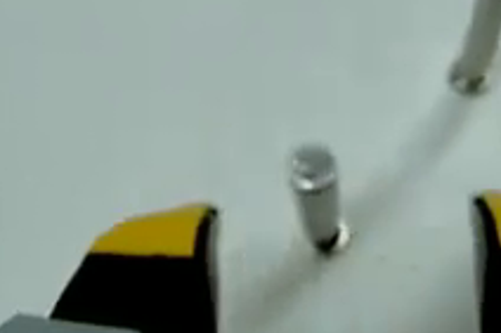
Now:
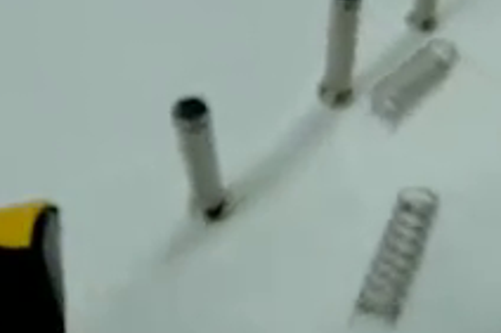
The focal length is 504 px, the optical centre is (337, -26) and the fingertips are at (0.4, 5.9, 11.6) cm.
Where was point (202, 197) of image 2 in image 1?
[315, 234]
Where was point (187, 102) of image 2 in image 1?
[304, 155]
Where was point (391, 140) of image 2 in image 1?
out of view
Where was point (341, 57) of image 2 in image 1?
[483, 41]
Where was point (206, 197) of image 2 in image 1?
[319, 228]
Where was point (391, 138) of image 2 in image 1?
out of view
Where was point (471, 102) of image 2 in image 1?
out of view
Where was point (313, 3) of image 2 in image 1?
out of view
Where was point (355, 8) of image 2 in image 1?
out of view
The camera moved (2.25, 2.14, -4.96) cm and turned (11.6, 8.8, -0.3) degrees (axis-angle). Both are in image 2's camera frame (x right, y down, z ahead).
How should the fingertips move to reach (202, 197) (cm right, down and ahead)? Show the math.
Match in image 1: (315, 234)
Lens distortion: noticeable, but triangulation still works here
Without the rotation = (315, 234) rotated by (-11.6, -8.8, 0.3) degrees = (225, 388)
Shift in y = 388 - 197 = 191 px
Pixels from centre = 388 - (-26) = 414 px
Depth = (focal length * move down - pixels from centre * move ahead) / shift = (504 * 2.14 - 414 * (-4.96)) / 191 = (1078.56 - (-2053.44)) / 191 = 3132 / 191 = 16.4 cm
Right of the camera ~ -4.9 cm
Down from the camera ~ 8.0 cm
Offset = (right, down, depth) - fingertips = (-4.9, 8.0, 16.4) - (0.4, 5.9, 11.6) = (-5.3, 2.1, 4.8) cm
Between the fingers? no
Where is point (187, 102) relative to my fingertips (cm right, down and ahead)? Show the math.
Match in image 1: (304, 155)
Lens distortion: noticeable, but triangulation still works here
Without the rotation = (304, 155) rotated by (-11.6, -8.8, 0.3) degrees = (216, 287)
Shift in y = 287 - 102 = 185 px
Pixels from centre = 287 - (-26) = 313 px
Depth = (focal length * move down - pixels from centre * move ahead) / shift = (504 * 2.14 - 313 * (-4.96)) / 185 = (1078.56 - (-1552.48)) / 185 = 2631.04 / 185 = 14.2 cm
Right of the camera ~ -4.5 cm
Down from the camera ~ 3.8 cm
Offset = (right, down, depth) - fingertips = (-4.5, 3.8, 14.2) - (0.4, 5.9, 11.6) = (-4.9, -2.1, 2.6) cm
Between the fingers? no
